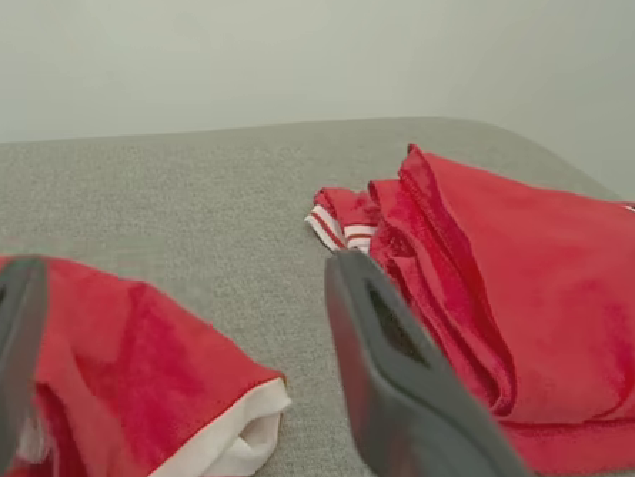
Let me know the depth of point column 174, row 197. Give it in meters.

0.386 m

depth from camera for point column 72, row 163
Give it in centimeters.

42.2 cm

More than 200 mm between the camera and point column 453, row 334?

Yes

